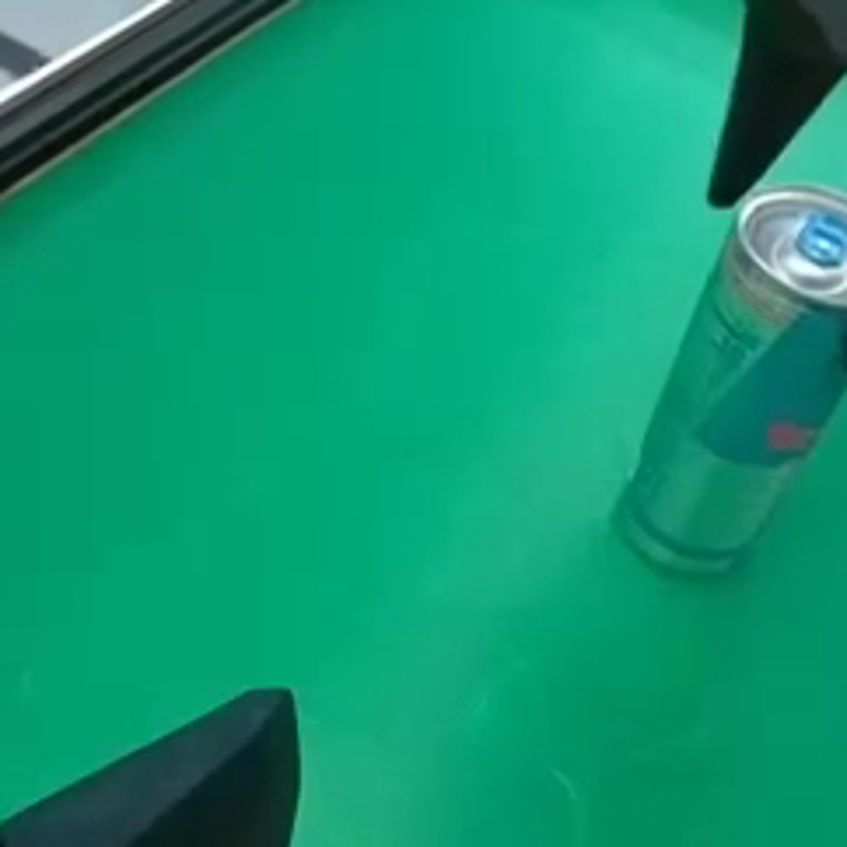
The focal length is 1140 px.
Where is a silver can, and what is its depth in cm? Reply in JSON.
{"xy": [817, 264], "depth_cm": 31.4}
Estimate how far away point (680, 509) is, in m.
0.387
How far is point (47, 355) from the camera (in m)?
0.416
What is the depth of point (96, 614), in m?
0.361
